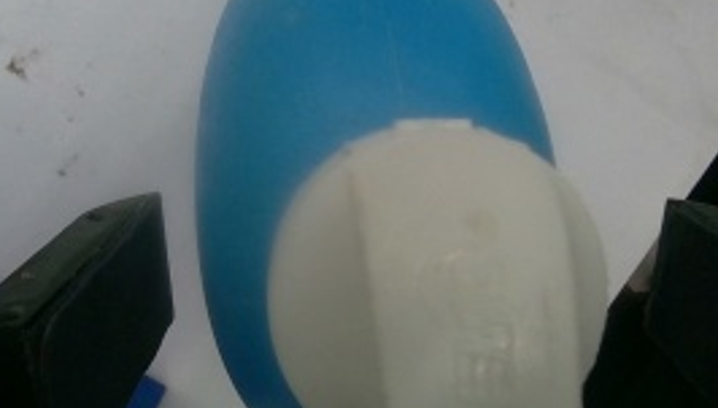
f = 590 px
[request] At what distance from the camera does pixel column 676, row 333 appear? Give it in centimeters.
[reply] 9.0
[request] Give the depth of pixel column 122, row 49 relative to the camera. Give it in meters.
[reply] 0.224
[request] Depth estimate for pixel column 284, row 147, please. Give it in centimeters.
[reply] 6.7
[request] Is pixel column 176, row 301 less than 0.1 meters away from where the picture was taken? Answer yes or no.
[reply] no
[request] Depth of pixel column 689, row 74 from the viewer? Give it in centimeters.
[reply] 25.9
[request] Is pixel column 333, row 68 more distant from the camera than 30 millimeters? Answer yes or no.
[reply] yes
